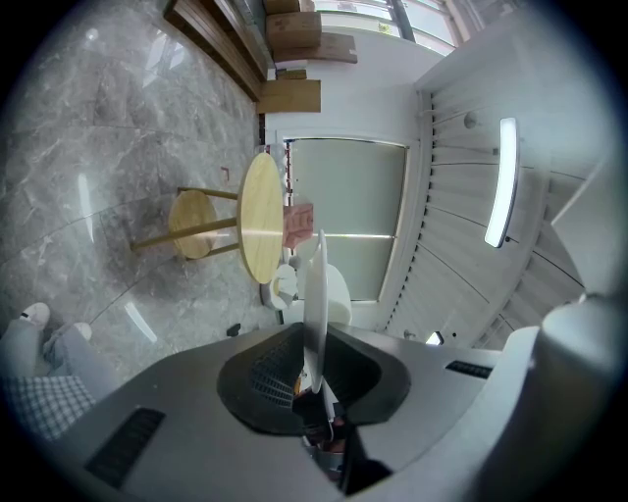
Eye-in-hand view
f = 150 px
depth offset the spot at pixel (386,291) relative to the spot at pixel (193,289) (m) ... 2.2
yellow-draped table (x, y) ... No yellow-draped table visible.
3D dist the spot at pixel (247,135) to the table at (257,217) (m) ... 1.9
